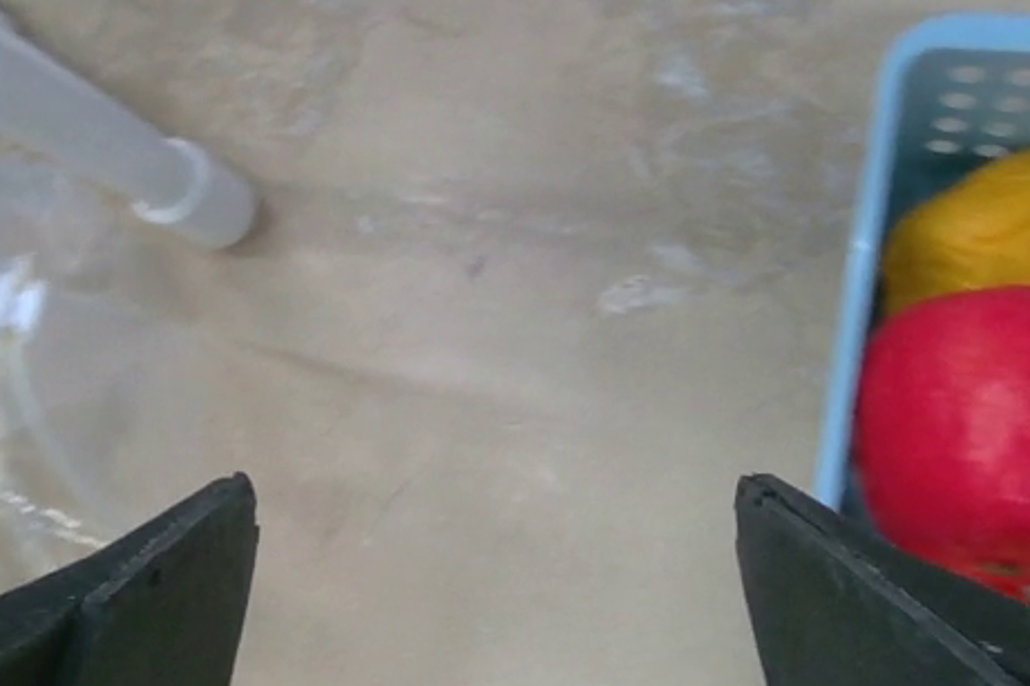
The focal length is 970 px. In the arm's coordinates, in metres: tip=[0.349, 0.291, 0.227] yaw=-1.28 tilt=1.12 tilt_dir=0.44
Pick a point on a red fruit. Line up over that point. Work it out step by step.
Red fruit: at (1013, 448)
Where the gripper would land: (672, 574)
Offset right in the picture ≈ 0.093 m
Offset up in the picture ≈ 0.022 m
Picture right, in the arm's axes = (cos(yaw), sin(yaw)) = (cos(-1.28), sin(-1.28)) = (0.287, -0.958)
Picture up, in the arm's axes = (-sin(yaw), cos(yaw)) = (0.958, 0.287)
Move = offset right × picture right + offset up × picture up = 0.093 × (0.287, -0.958) + 0.022 × (0.958, 0.287) = (0.048, -0.083) m
New position = tip + move = (0.349, 0.291) + (0.048, -0.083) = (0.397, 0.208) m
Distance to move = √(0.048² + (-0.083)²) = 0.096 m
Lined up before the move (within 0.02 m)? 0.096 ≥ 0.02, so no
